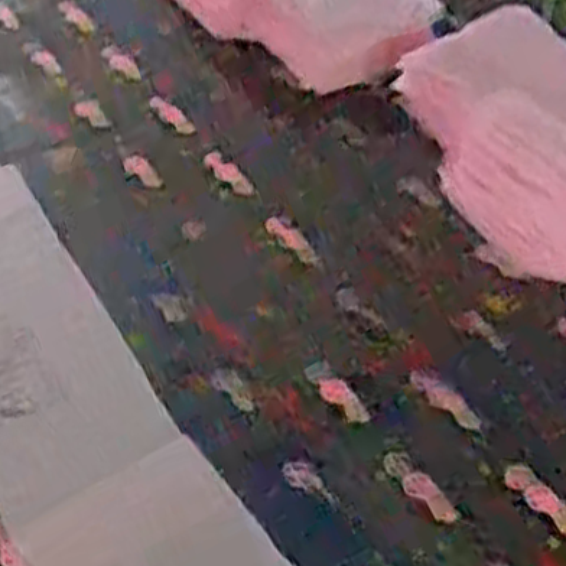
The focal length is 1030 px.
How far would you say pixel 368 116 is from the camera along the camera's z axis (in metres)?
0.777

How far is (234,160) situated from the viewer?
2.465ft

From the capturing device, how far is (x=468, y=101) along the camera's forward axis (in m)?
0.762

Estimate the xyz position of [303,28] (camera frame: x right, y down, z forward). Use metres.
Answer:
(0.017, -0.217, 0.889)

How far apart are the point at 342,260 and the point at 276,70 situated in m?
0.252

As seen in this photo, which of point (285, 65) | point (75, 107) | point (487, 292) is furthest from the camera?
point (285, 65)

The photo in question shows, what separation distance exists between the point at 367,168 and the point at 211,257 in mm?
143

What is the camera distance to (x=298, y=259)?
0.680 m

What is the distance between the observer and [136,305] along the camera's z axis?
0.635 meters

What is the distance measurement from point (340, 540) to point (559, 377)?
0.560ft

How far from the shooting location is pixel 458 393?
61.1 centimetres

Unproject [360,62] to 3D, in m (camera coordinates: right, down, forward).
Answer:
(0.064, -0.186, 0.889)

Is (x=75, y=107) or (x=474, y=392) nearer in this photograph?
(x=474, y=392)

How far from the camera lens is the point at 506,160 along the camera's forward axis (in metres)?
0.730

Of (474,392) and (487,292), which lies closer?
(474,392)

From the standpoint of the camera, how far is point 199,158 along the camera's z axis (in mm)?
750

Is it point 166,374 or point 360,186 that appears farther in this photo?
point 360,186

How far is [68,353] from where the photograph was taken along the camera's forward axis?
60.6cm

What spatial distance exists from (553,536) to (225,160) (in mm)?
346

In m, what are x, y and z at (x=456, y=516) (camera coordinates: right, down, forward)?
(0.091, 0.124, 0.560)

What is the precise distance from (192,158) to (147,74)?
0.102 meters

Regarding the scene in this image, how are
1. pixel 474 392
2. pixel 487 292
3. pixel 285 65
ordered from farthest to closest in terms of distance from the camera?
pixel 285 65 > pixel 487 292 > pixel 474 392

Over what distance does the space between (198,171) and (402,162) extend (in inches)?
5.64
